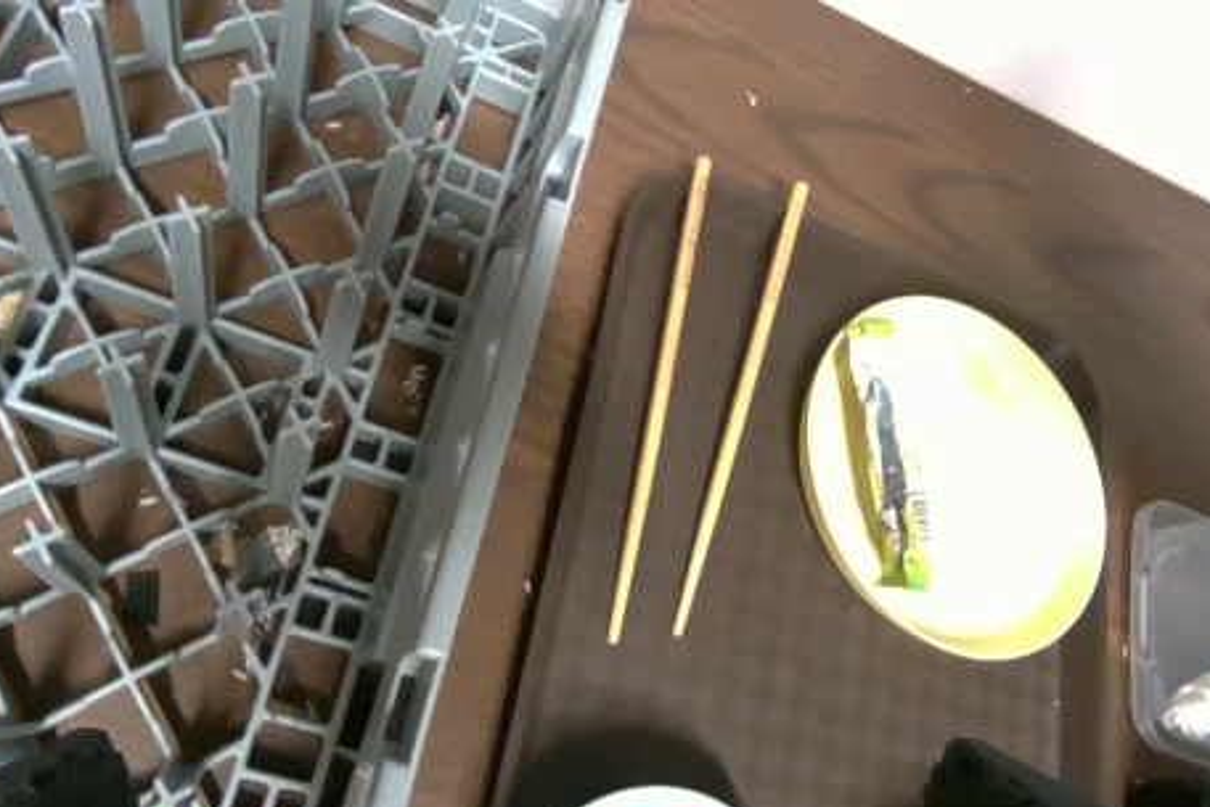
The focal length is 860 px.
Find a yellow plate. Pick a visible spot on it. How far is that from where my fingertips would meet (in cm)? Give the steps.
Where the fingertips would meet: pixel (520, 781), depth ≈ 9.5 cm
Yellow plate: pixel (1012, 480), depth ≈ 45.2 cm
Forward = object depth − fingertip depth = 45.2 − 9.5 = 35.7 cm
Right of the fingertips ≈ 25.7 cm
Down from the fingertips ≈ -3.2 cm
Total distance = √(forward² + right² + down²) = √(35.7² + 25.7² + (-3.2)²) = 44.1 cm
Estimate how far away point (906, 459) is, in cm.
40.1
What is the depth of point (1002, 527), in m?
0.44
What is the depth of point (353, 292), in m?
0.34
